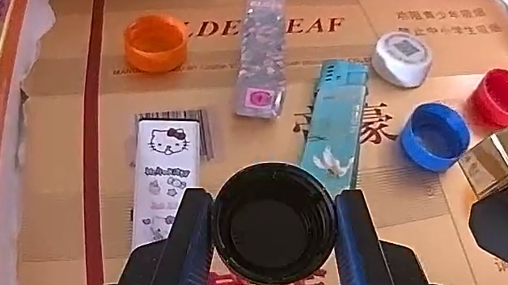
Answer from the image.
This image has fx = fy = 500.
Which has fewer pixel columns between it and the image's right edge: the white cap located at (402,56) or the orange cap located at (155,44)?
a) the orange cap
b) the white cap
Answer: b)
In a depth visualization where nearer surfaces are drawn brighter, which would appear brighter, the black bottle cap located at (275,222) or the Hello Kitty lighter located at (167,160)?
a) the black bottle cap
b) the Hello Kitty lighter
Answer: a)
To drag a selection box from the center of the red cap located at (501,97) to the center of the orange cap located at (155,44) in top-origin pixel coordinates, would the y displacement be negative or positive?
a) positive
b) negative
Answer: b)
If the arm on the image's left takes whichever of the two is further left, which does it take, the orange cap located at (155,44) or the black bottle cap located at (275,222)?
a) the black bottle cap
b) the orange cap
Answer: b)
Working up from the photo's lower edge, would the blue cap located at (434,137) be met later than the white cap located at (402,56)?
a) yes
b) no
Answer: b)
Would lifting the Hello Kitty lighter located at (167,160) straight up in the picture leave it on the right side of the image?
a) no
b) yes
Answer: a)
